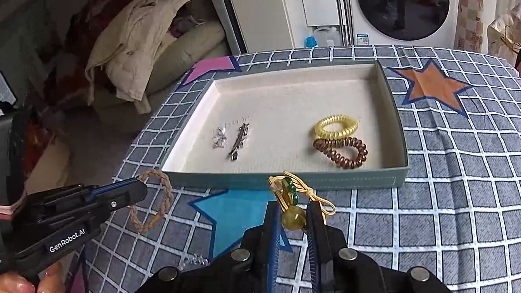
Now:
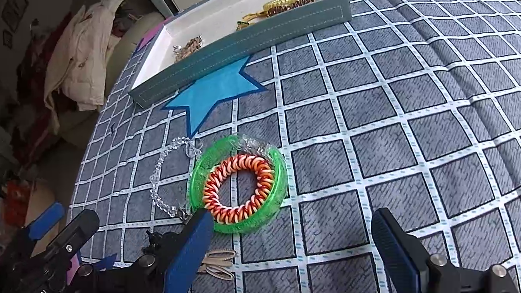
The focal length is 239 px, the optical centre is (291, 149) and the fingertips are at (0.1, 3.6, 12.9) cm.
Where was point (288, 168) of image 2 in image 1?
out of view
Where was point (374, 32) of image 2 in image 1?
[415, 218]
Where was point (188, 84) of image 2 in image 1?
[220, 190]
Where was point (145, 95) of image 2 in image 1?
[176, 180]
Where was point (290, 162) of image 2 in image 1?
out of view
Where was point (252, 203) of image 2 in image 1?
out of view
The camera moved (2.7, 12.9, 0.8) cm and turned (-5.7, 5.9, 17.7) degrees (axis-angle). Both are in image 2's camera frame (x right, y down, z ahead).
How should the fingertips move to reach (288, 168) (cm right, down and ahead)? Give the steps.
Same point in image 1: out of view, so can't triangulate
Estimated depth ≈ 16.4 cm
Right of the camera = (x − centre x) × depth ÷ focal length = (288 − 291) × 16.4 ÷ 239 = -0.2 cm
Down from the camera = (y − centre y) × depth ÷ focal length = (168 − 149) × 16.4 ÷ 239 = 1.3 cm
From the fingertips = (right, down, depth) − fingertips = (-0.2, 1.3, 16.4) − (0.1, 3.6, 12.9) = (-0.3, -2.3, 3.5) cm
Between the fingers? no
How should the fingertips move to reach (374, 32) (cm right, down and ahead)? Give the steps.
Same point in image 1: (415, 218)
Lens distortion: too large to triangulate
Estimated depth ≈ 21.2 cm
Right of the camera ≈ 8.5 cm
Down from the camera ≈ -11.9 cm
From the fingertips = (right, down, depth) − fingertips = (8.5, -11.9, 21.2) − (0.1, 3.6, 12.9) = (8.4, -15.5, 8.3) cm
Between the fingers? no
